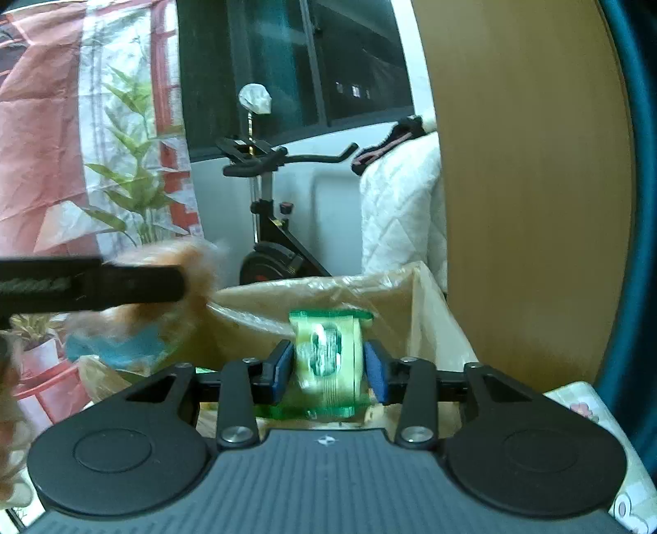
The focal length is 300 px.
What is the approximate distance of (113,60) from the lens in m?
0.664

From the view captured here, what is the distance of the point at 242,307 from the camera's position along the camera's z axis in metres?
0.353

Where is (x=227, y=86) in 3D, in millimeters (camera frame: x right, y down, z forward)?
(-580, -1109, 1526)

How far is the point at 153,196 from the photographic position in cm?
89.8

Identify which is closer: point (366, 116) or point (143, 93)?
point (143, 93)

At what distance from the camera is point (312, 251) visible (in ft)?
4.990

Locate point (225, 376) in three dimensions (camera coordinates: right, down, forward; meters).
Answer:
(-0.030, 0.031, 0.085)

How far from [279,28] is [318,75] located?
528mm

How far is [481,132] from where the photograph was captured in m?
0.377

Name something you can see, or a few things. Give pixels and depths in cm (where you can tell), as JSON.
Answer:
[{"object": "green snack packet", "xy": [328, 357], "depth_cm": 13.4}, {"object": "open cardboard box", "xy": [394, 287], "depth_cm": 30.9}, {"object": "bench", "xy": [582, 403]}, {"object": "wooden panel", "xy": [534, 185], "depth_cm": 35.7}, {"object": "exercise bike", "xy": [267, 214], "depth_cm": 120.7}]

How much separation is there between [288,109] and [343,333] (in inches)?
65.75

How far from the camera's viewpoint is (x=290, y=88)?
1.471 metres

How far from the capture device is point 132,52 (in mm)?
704

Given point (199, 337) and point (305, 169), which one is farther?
point (305, 169)

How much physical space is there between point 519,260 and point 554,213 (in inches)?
3.77

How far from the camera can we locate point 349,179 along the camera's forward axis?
4.097 ft

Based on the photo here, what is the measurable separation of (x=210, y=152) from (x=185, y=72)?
0.536 metres
